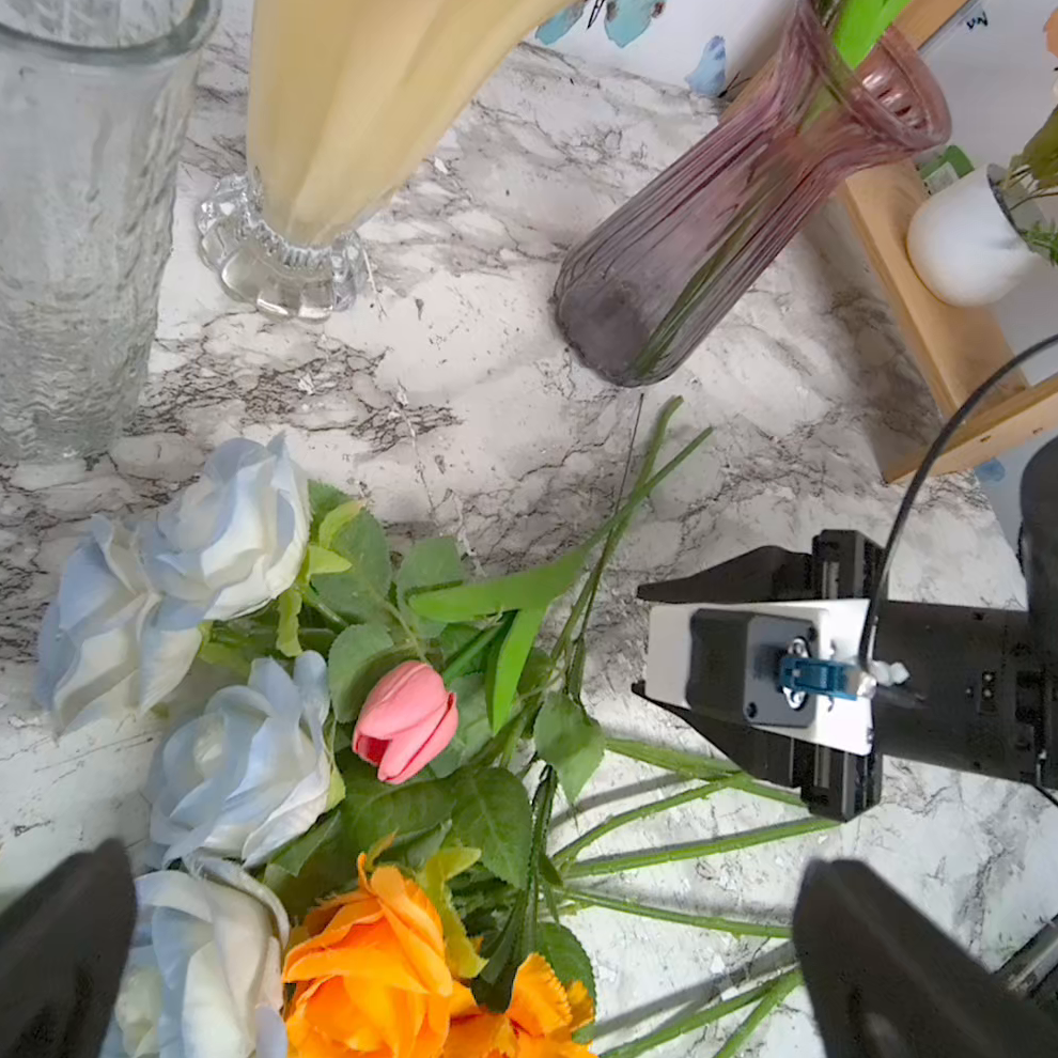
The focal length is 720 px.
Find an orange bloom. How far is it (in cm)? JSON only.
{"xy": [377, 989], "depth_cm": 20.9}
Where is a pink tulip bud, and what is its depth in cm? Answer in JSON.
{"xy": [405, 726], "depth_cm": 25.4}
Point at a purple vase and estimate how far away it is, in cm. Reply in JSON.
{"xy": [655, 276], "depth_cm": 40.3}
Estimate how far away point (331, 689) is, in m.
0.255
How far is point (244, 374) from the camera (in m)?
0.362
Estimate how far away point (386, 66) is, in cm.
24.2
